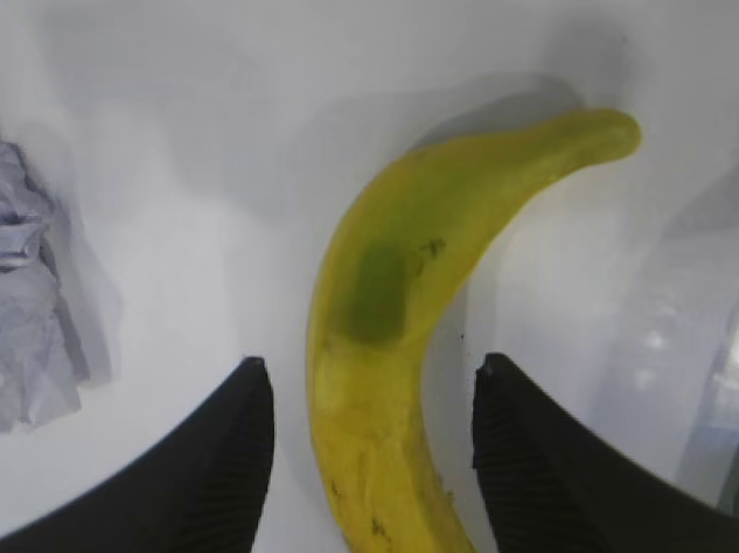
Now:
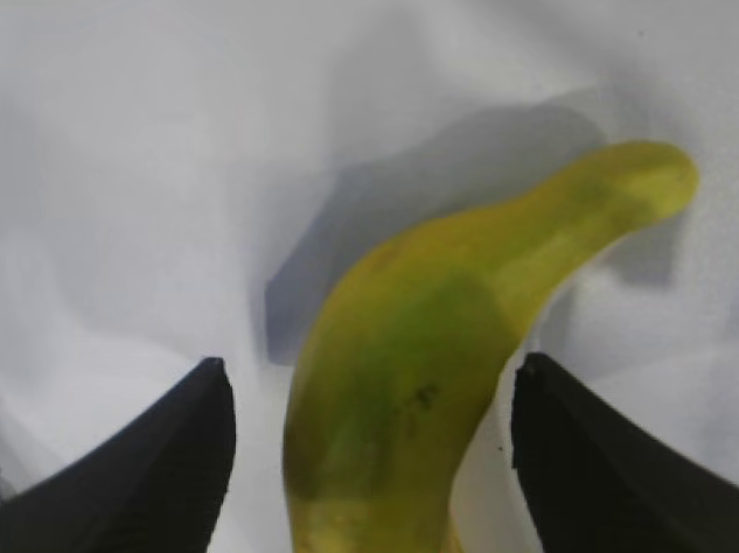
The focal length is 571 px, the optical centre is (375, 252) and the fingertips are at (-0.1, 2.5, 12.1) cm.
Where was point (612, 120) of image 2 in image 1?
[591, 92]
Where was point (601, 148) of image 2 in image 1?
[581, 110]
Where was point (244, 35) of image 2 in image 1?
out of view
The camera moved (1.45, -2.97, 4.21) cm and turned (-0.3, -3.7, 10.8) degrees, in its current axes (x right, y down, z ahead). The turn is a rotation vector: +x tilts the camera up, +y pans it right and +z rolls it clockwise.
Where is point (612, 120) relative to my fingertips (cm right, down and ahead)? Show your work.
Match in image 1: (591, 92)
Lens distortion: small
With the camera's turn undone = (591, 92) rotated by (0.3, 3.7, -10.8) degrees = (599, 42)
Disparity in y = 42 - 120 = -78 px
Pixels from centre = 42 - 252 = -210 px
Depth = (focal length × move down - pixels from centre × move ahead) / disparity = (571 × (-2.97) - (-210) × 4.21) / (-78) = (-1695.87 - (-884.1)) / (-78) = -811.77 / (-78) = 10.4 cm
Right of the camera = (x - centre x) × depth / focal length = (612 - 375) × 10.4 / 571 = 4.3 cm
Down from the camera = (y - centre y) × depth / focal length = (120 - 252) × 10.4 / 571 = -2.4 cm
Offset = (right, down, depth) - fingertips = (4.3, -2.4, 10.4) - (-0.1, 2.5, 12.1) = (4.4, -4.9, -1.7) cm
Between the fingers? no
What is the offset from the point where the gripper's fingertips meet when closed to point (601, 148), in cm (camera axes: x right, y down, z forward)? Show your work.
Match in image 1: (581, 110)
Lens distortion: small
With the camera's turn undone = (581, 110) rotated by (0.3, 3.7, -10.8) degrees = (592, 63)
Disparity in y = 63 - 148 = -85 px
Pixels from centre = 63 - 252 = -189 px
Depth = (focal length × move down - pixels from centre × move ahead) / disparity = (571 × (-2.97) - (-189) × 4.21) / (-85) = (-1695.87 - (-795.69)) / (-85) = -900.18 / (-85) = 10.6 cm
Right of the camera = (x - centre x) × depth / focal length = (601 - 375) × 10.6 / 571 = 4.2 cm
Down from the camera = (y - centre y) × depth / focal length = (148 - 252) × 10.6 / 571 = -1.9 cm
Offset = (right, down, depth) - fingertips = (4.2, -1.9, 10.6) - (-0.1, 2.5, 12.1) = (4.3, -4.4, -1.5) cm
Between the fingers? no
